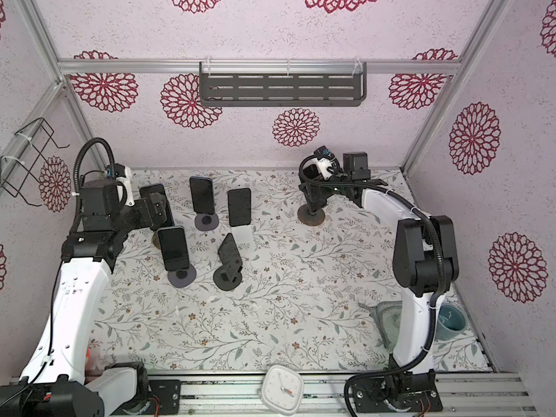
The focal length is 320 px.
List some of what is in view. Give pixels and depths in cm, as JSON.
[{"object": "black phone", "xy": [232, 260], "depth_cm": 102.6}, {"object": "black phone", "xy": [168, 216], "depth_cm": 97.7}, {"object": "black phone on white stand", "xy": [238, 197], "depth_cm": 96.0}, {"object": "grey round stand back", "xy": [206, 222], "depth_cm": 108.4}, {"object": "dark grey round stand", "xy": [226, 278], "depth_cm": 88.5}, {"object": "purple grey round stand front", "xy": [180, 278], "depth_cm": 95.2}]
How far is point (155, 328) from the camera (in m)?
0.862
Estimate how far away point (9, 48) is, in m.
0.777
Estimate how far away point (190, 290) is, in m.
0.931
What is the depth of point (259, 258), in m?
0.998
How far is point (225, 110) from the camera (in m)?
1.092
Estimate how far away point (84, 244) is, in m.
0.525
